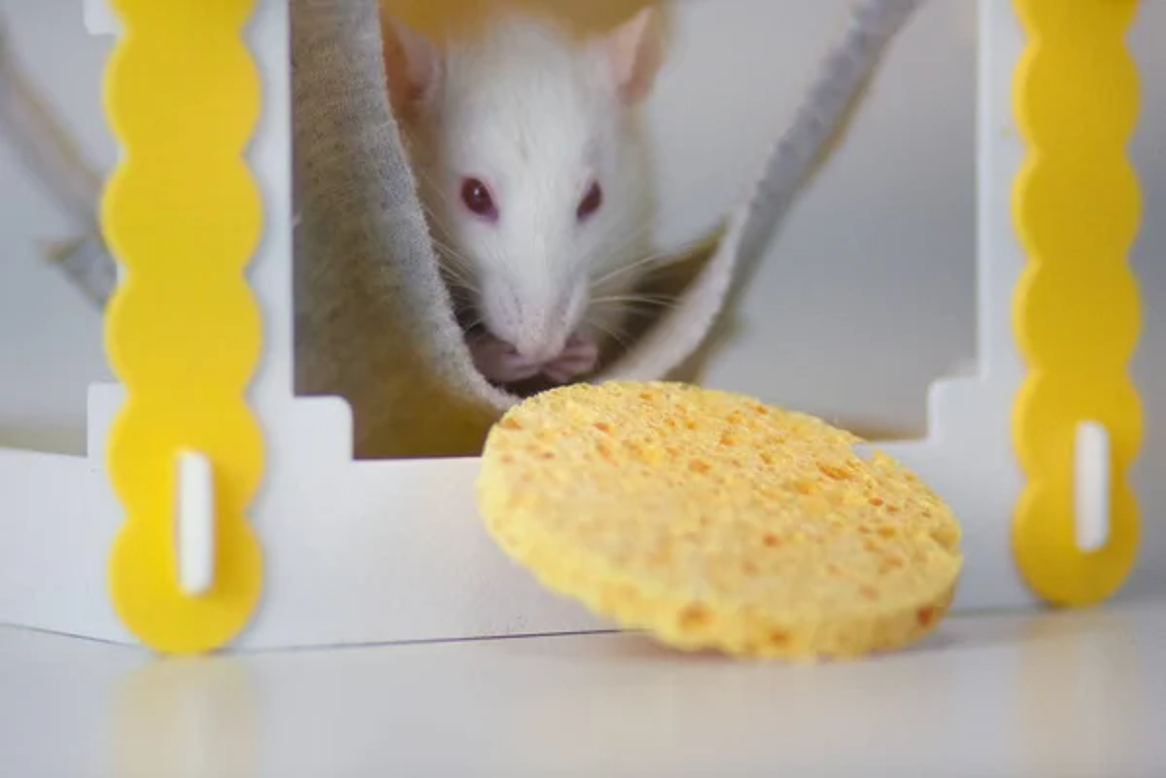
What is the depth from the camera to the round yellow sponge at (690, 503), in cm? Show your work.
Edge pixels: (480, 457), (952, 600)
Actual size across the line of sight ≈ 5.3 cm
Apparent size = sqrt((952 - 480)^2 + (600 - 457)^2) = 493 px
Focal length ≈ 2750 px
Depth = focal length * actual size / apparent size = 2750 * 5.3 / 493 = 29.6 cm
